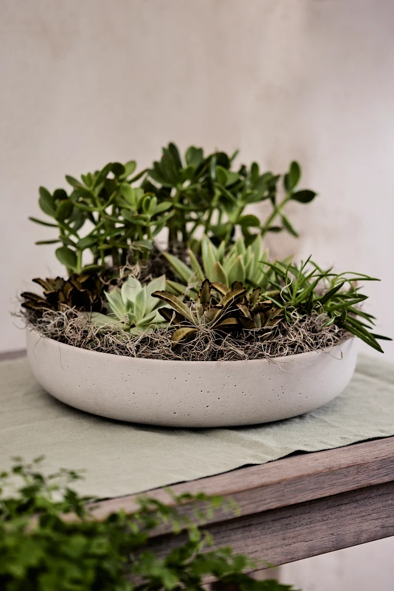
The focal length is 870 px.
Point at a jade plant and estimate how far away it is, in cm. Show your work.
Position in the image: (162, 203)
Endpoints: (32, 219), (311, 191)
Size in pixels = √((311 - 32)² + (219 - 191)²) = 280 px
Real size ≈ 38.6 cm
Distance from the camera = focal length · real size / size in pixels = 870 · 38.6 / 280 = 119.9 cm
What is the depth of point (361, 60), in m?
1.54
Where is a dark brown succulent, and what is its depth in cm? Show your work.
Position in the image: (220, 311)
Endpoints: (159, 311), (282, 311)
Size in pixels = 282 - 159 = 123 px
Real size ≈ 13.5 cm
Distance from the camera = focal length · real size / size in pixels = 870 · 13.5 / 123 = 95.5 cm
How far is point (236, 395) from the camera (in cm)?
94.0
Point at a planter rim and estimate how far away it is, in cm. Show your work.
Position in the image: (201, 362)
Endpoints: (29, 329), (350, 338)
Size in pixels = √((350 - 29)² + (338 - 329)²) = 321 px
Real size ≈ 34.8 cm
Distance from the camera = focal length · real size / size in pixels = 870 · 34.8 / 321 = 94.3 cm
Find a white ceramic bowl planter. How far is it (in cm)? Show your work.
Position in the image: (190, 384)
Endpoints: (39, 382), (344, 386)
Size in pixels = √((344 - 39)² + (386 - 382)²) = 305 px
Real size ≈ 33.4 cm
Distance from the camera = focal length · real size / size in pixels = 870 · 33.4 / 305 = 95.3 cm
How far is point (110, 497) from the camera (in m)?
0.82
